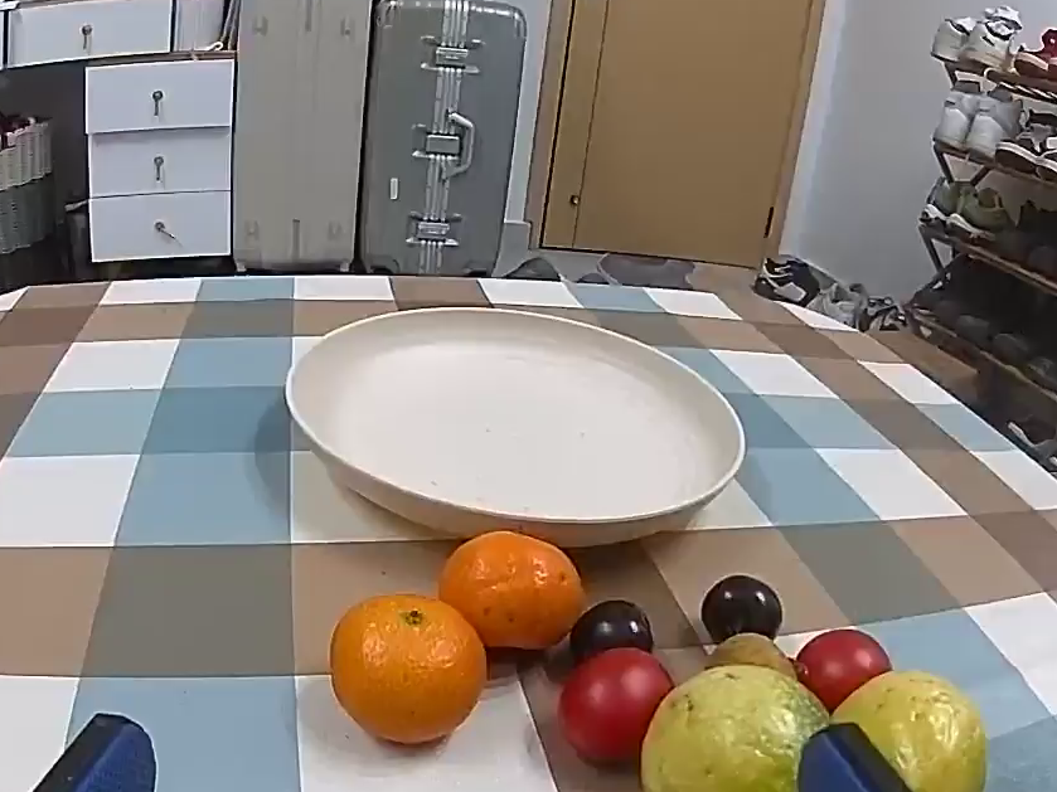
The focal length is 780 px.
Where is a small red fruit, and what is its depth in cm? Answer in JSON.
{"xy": [611, 700], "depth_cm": 22.6}
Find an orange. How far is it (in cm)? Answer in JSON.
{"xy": [408, 666], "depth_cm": 21.8}
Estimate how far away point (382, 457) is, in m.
0.37
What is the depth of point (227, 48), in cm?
162.8
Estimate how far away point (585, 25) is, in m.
2.17
